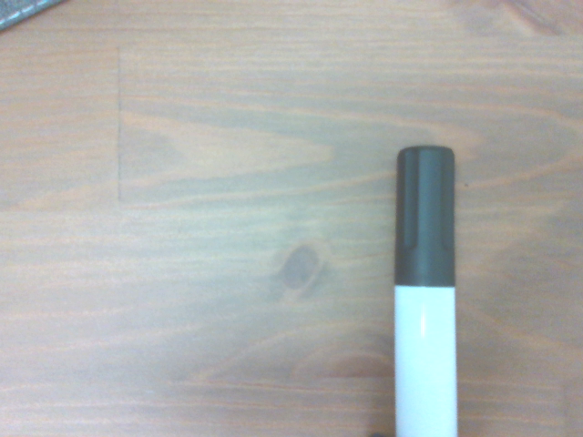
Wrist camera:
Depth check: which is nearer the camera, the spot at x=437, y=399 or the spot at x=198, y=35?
The spot at x=437, y=399, by the look of it.
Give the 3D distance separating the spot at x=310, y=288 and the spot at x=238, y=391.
Best guess: 33 millimeters.
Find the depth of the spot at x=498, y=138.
About 151 millimeters from the camera.
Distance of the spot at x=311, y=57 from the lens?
Its depth is about 153 millimeters.
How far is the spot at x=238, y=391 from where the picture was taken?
Looks like 147 millimeters.
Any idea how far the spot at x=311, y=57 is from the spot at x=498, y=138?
I get 55 millimeters.
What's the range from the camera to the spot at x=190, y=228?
That's 149 millimeters.
